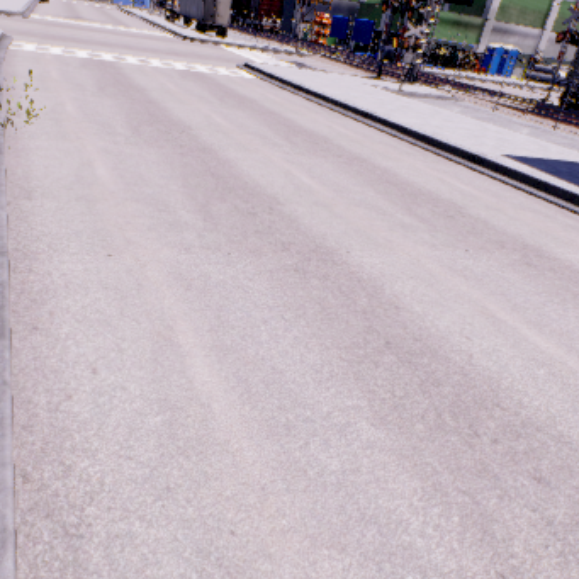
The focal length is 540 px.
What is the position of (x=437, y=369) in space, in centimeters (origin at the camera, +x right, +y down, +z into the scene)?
(137, 77, 509)

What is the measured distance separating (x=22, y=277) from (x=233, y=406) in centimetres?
283

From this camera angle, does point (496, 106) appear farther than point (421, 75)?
No

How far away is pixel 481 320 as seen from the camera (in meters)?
6.27

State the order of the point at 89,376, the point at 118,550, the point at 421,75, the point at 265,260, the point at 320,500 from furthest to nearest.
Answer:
the point at 421,75 > the point at 265,260 > the point at 89,376 > the point at 320,500 > the point at 118,550

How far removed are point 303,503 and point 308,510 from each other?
61 mm

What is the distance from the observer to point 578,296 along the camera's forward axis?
24.5 feet

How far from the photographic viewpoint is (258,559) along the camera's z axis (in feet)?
9.25

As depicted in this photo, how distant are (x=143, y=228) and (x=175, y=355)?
10.2ft

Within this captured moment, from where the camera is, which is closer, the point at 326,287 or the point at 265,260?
the point at 326,287

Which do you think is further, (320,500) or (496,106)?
(496,106)

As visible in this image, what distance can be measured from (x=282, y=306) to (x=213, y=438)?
90.8 inches

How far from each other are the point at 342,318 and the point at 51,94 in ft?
41.8

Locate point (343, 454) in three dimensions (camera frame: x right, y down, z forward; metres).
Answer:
(0.39, 1.18, 3.76)

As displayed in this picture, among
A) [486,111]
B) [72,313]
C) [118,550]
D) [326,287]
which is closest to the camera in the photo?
[118,550]

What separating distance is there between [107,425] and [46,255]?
3.04 metres

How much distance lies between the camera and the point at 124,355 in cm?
445

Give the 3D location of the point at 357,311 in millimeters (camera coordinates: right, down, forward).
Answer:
(724, 271, 5954)

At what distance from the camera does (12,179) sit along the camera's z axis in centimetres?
820

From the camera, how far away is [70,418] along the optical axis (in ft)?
11.9

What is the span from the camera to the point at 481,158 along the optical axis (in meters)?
14.7

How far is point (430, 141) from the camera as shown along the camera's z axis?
1644 centimetres

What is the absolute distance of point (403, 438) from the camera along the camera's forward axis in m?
4.04
